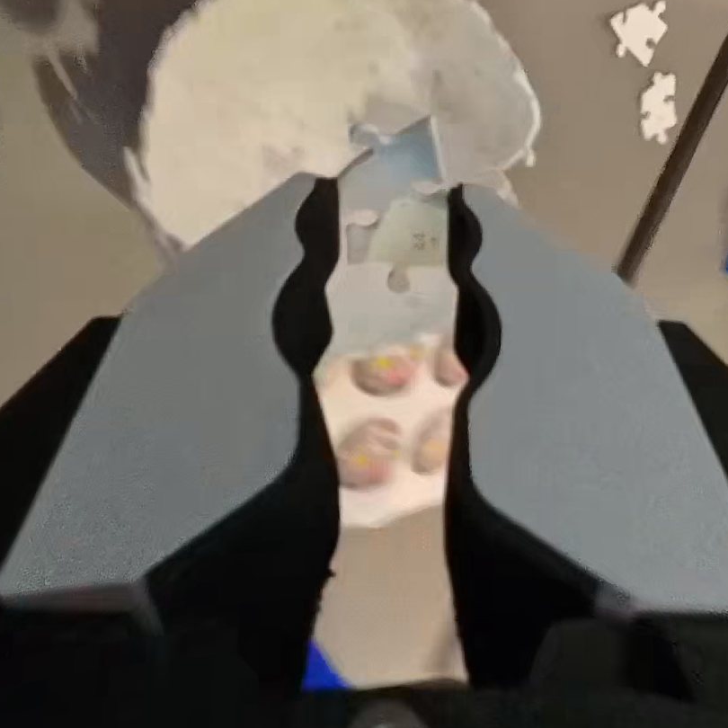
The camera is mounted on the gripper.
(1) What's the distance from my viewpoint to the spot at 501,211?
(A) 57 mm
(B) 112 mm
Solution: (B) 112 mm
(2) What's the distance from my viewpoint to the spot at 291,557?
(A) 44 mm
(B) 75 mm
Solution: (B) 75 mm
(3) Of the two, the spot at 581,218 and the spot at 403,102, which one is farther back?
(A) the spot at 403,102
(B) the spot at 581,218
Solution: (B) the spot at 581,218
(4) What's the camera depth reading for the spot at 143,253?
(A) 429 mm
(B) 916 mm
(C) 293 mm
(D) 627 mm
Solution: (C) 293 mm
